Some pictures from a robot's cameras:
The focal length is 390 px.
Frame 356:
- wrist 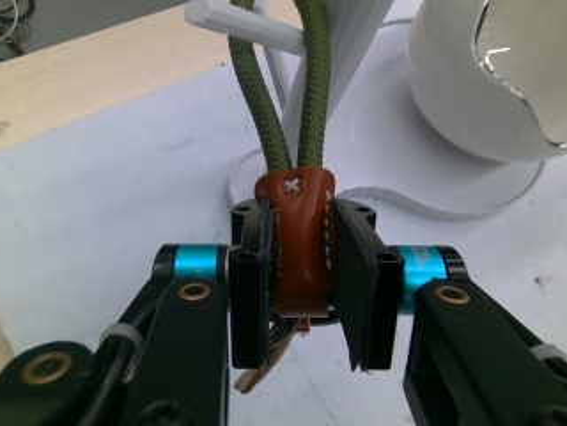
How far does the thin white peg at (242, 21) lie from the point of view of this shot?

about 3.2 inches

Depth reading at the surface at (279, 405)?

about 8.3 inches

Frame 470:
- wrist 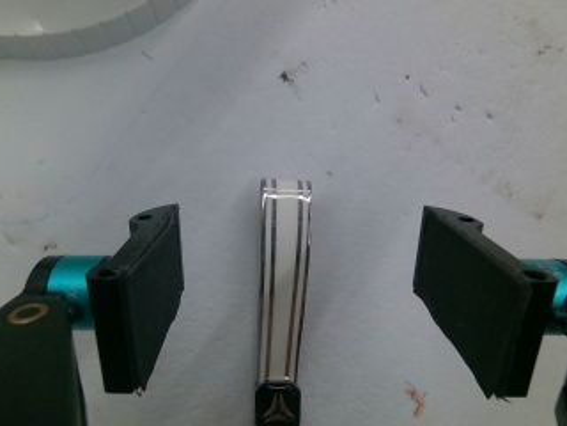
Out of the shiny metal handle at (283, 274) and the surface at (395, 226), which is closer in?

the shiny metal handle at (283, 274)

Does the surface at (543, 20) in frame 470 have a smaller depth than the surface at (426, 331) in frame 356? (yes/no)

no

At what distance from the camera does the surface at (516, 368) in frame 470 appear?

about 2.8 inches

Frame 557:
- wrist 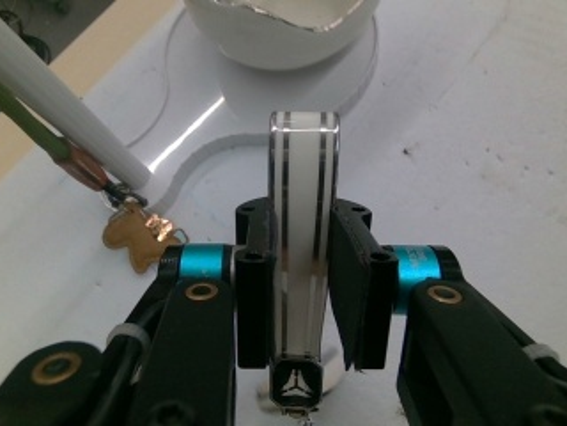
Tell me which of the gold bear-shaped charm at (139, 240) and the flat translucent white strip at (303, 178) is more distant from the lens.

the gold bear-shaped charm

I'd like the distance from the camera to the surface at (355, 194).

about 10.3 inches

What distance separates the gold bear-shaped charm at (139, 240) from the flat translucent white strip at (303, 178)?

about 7.5 inches

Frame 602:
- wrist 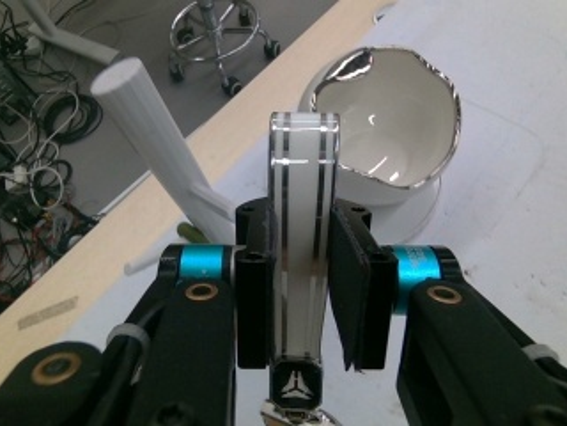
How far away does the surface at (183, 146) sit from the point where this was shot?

about 6.3 inches

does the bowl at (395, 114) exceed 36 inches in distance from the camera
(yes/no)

no

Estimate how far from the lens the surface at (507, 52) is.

about 17.4 inches

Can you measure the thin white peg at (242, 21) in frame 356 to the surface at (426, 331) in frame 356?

about 2.8 inches

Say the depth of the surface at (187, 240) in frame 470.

about 5.7 inches

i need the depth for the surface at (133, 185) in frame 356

about 9.3 inches

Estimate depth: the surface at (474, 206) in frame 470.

about 6.4 inches

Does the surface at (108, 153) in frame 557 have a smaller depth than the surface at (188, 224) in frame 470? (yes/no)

no

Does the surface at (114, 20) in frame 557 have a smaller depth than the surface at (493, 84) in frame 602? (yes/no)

yes

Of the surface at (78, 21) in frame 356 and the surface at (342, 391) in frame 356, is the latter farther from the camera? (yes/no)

no

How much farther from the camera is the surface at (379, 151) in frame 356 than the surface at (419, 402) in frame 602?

7.5 inches

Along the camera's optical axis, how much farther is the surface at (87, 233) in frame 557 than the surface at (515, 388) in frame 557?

about 8.7 inches

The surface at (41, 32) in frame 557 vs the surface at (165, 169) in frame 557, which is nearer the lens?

the surface at (165, 169) in frame 557

